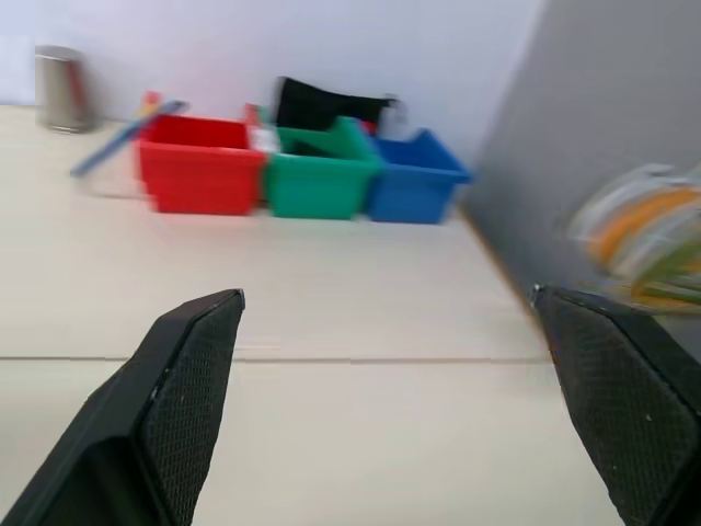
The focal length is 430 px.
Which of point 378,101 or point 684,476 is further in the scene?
point 378,101

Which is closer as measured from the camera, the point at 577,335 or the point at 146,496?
the point at 146,496

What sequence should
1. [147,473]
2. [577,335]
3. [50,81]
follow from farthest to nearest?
[50,81] → [577,335] → [147,473]

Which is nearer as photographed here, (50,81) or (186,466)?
(186,466)

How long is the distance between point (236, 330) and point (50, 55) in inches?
25.63

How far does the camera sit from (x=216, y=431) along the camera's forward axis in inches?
3.23

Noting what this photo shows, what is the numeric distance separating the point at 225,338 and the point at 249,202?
0.47 meters

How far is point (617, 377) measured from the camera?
0.236 ft

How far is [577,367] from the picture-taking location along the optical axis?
0.08 metres

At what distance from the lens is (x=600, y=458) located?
0.252ft

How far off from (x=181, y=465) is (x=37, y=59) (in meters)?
0.68

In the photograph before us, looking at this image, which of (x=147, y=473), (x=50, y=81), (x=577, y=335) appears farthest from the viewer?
(x=50, y=81)

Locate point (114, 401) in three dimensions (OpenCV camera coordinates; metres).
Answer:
(-0.032, 0.020, 0.060)

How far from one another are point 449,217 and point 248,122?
339 millimetres

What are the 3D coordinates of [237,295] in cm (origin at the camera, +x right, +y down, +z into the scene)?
(-2.5, 0.8, 10.0)

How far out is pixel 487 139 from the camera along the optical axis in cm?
81.2

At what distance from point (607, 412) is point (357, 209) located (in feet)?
1.78

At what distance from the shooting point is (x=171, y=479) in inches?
2.51

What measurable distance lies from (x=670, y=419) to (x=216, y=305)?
0.08 m

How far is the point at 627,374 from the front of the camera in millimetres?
70

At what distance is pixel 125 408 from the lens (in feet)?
0.19

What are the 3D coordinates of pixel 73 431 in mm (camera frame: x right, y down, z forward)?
(-37, 23, 58)

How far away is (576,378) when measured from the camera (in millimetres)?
85
